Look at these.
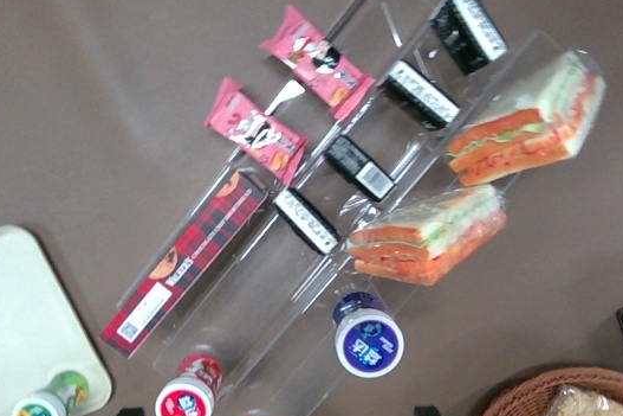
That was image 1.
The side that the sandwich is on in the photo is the right.
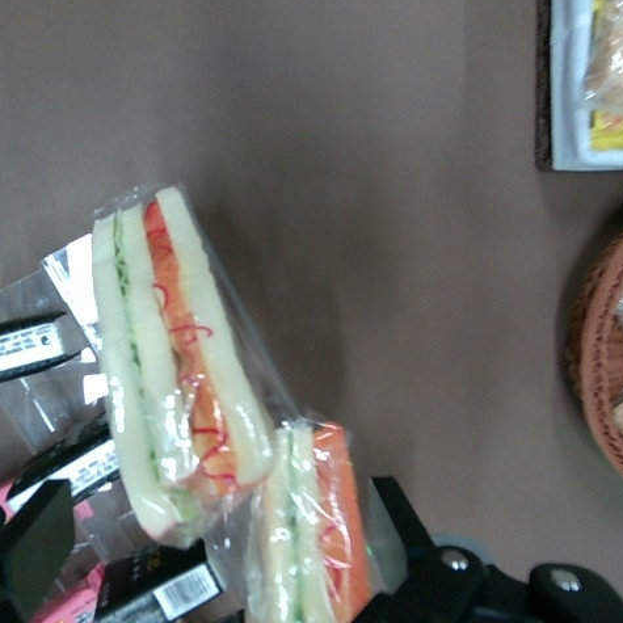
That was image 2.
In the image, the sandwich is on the left.
